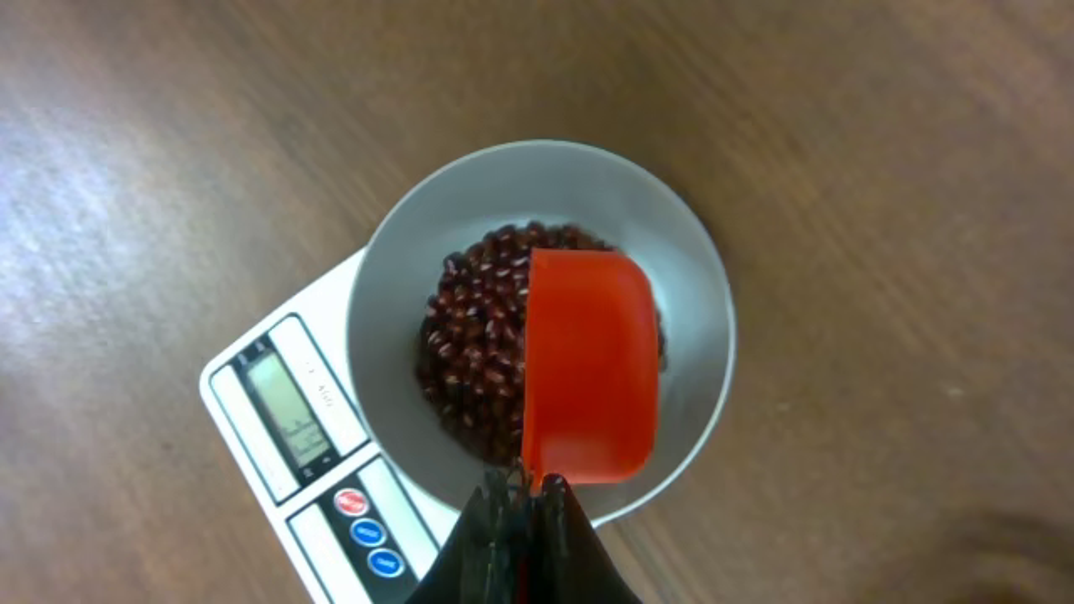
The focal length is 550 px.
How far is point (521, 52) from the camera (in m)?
0.274
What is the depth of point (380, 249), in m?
0.176
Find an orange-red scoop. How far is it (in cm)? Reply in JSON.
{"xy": [591, 309], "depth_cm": 11.0}
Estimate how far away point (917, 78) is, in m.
0.255
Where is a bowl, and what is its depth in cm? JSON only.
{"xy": [549, 182], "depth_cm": 19.1}
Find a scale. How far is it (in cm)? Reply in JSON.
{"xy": [363, 529], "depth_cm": 22.7}
